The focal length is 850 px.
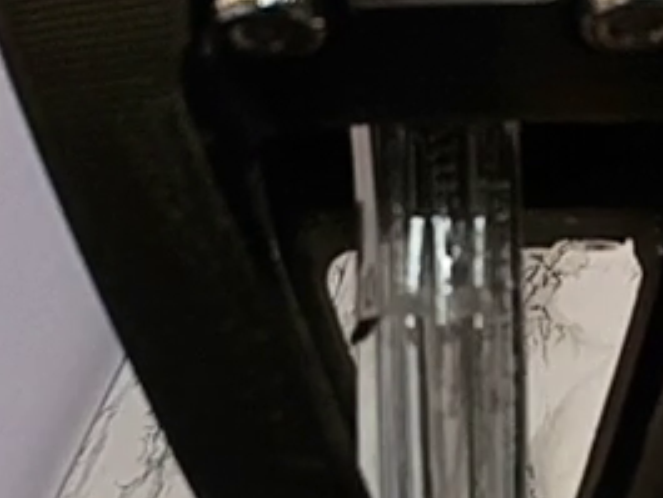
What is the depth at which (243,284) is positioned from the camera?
49mm

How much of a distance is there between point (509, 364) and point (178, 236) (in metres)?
0.03

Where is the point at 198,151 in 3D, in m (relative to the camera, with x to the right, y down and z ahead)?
(-0.008, -0.006, 0.049)

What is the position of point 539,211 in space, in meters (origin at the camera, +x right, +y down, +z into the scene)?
(0.017, -0.003, 0.067)

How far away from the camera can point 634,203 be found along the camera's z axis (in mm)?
65

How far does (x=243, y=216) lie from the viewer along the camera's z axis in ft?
0.16

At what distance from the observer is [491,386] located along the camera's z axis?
62mm

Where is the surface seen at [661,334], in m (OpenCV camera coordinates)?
(0.024, 0.006, 0.057)

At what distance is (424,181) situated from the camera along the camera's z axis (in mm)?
62

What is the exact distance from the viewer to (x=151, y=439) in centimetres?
62.0

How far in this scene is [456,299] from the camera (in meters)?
0.06

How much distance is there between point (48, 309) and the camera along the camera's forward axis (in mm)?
697

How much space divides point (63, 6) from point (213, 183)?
0.01 m

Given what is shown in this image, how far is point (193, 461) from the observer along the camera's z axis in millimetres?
51

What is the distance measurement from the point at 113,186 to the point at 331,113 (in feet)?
0.05
